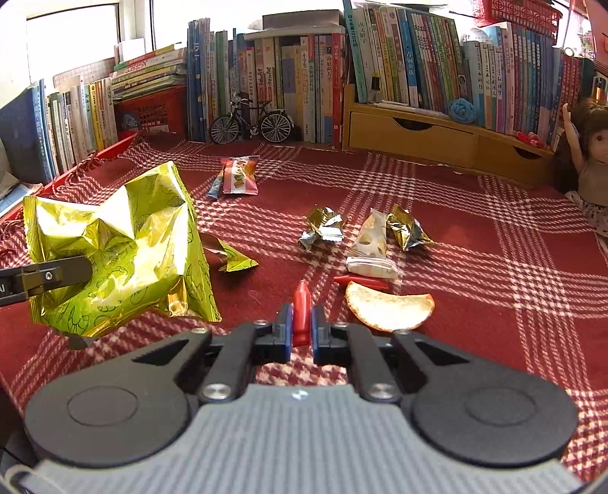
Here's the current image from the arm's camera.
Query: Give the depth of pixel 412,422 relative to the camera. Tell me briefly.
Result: I'd estimate 46 millimeters.
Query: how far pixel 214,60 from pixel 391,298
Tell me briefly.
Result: Around 590 millimeters.
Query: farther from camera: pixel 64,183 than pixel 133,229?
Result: yes
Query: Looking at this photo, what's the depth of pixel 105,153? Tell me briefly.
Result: About 485 millimeters from the camera.
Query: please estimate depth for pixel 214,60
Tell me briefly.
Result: 504 millimeters from the camera.
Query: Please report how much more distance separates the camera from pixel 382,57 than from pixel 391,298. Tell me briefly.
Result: 247 millimeters behind.
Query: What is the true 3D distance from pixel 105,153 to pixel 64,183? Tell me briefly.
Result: They're about 121 millimeters apart.
